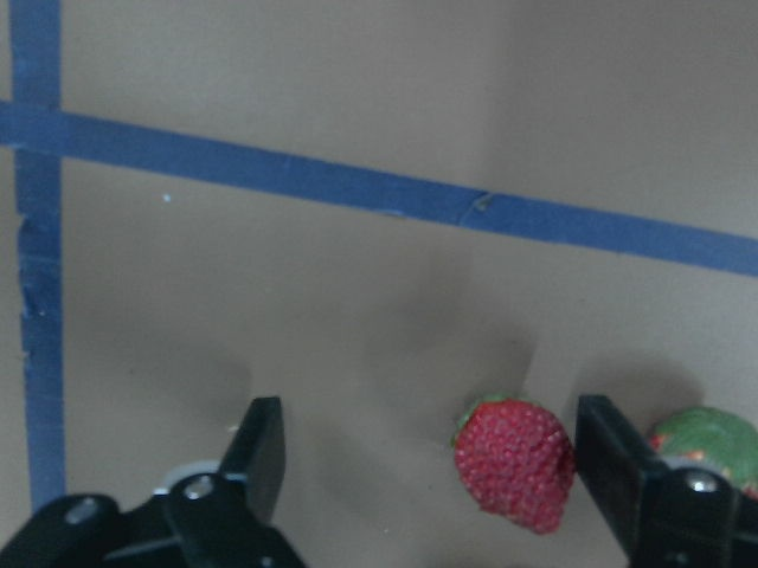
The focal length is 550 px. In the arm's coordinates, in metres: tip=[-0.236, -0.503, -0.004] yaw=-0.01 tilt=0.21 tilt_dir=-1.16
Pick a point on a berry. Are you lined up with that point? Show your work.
Berry: at (514, 452)
Where the gripper would land: (428, 416)
Offset right in the image ≈ 0.019 m
Offset up in the image ≈ 0.004 m
Image right, in the arm's axes = (cos(yaw), sin(yaw)) = (cos(-0.01), sin(-0.01)) = (1.000, -0.010)
Image up, in the arm's axes = (-sin(yaw), cos(yaw)) = (0.010, 1.000)
Move = offset right × image right + offset up × image up = 0.019 × (1.000, -0.010) + 0.004 × (0.010, 1.000) = (0.019, 0.004) m
Target = tip + move = (-0.236, -0.503) + (0.019, 0.004) = (-0.217, -0.499) m
Distance to move = √(0.019² + 0.004²) = 0.019 m
Lined up (within 0.02 m)? 0.019 < 0.02, so yes
